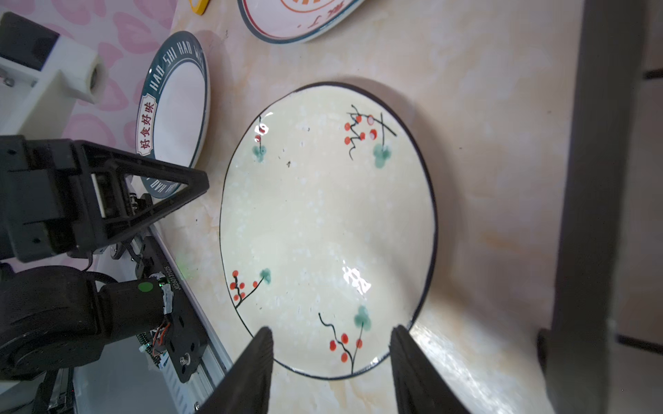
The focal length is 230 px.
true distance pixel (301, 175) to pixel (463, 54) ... 13 cm
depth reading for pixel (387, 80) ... 16 cm
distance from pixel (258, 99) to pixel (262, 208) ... 10 cm
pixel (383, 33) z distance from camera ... 16 cm
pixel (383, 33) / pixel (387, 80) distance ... 3 cm
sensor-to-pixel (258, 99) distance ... 23 cm
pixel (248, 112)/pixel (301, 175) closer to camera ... pixel (301, 175)
